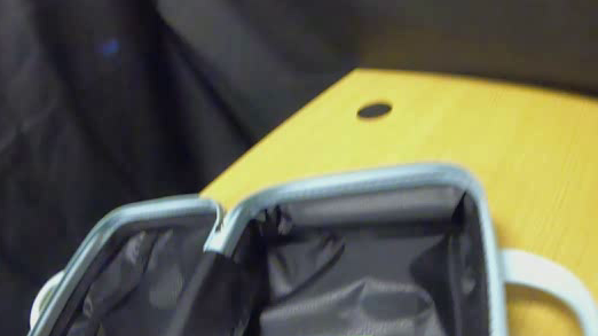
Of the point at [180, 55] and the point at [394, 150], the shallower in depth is the point at [394, 150].
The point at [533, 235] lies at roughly 0.30 metres from the camera.
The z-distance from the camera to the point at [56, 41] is 0.63 metres.
